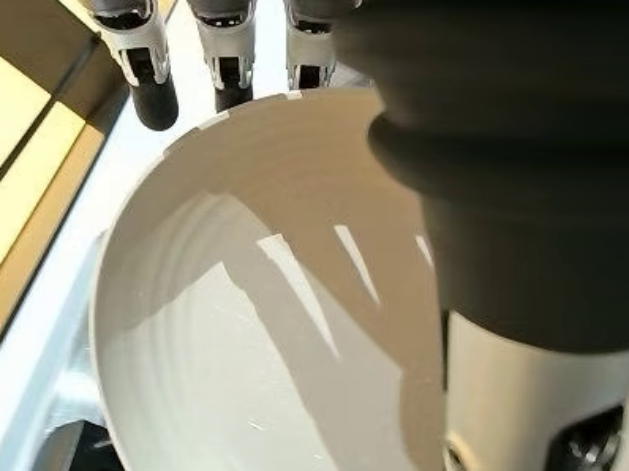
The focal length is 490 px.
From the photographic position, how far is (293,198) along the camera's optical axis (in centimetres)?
16.5

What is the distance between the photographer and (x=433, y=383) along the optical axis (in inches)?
6.06

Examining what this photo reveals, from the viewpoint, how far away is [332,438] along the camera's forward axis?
149 millimetres

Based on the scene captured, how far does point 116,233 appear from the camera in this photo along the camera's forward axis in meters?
0.14

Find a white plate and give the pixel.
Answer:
(263,359)

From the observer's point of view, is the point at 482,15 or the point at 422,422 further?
the point at 422,422

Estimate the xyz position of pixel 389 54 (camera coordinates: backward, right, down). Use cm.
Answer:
(-5.8, 0.8, -2.1)

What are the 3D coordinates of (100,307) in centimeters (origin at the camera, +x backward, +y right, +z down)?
(-14.0, -6.3, 2.1)

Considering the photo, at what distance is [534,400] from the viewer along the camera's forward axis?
2.71 inches

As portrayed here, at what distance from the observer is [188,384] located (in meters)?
0.15

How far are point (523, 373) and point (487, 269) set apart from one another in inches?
0.60

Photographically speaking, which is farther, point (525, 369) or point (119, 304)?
point (119, 304)

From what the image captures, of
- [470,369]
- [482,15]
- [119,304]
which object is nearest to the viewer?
[482,15]

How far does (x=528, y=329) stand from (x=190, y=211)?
0.378 ft

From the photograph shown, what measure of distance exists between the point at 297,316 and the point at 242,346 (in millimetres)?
20

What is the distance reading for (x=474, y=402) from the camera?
7.5 cm

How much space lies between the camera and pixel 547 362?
0.216ft

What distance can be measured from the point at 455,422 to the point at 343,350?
0.08 m
